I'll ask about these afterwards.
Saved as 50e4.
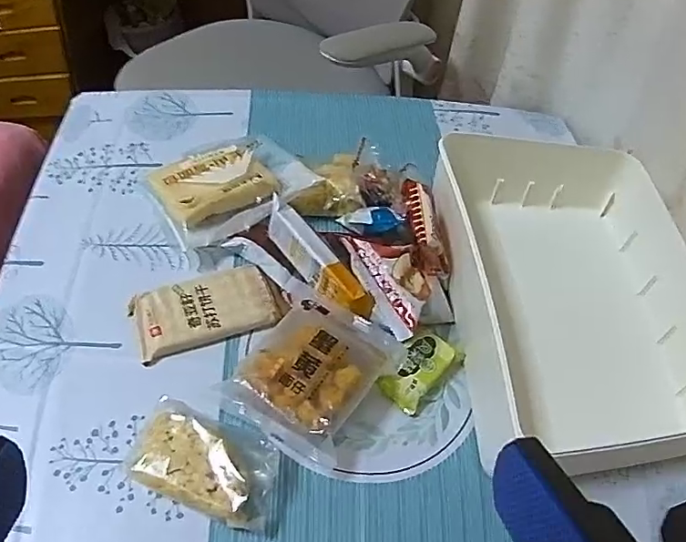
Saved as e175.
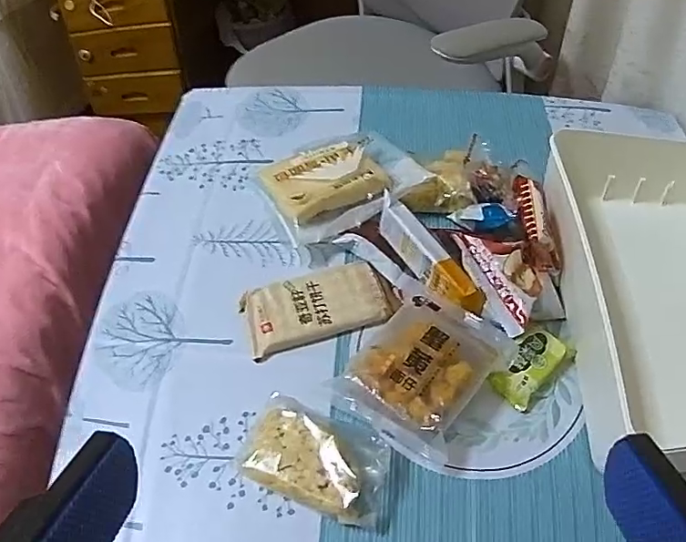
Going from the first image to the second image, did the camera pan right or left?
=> Left
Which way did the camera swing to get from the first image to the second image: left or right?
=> Left
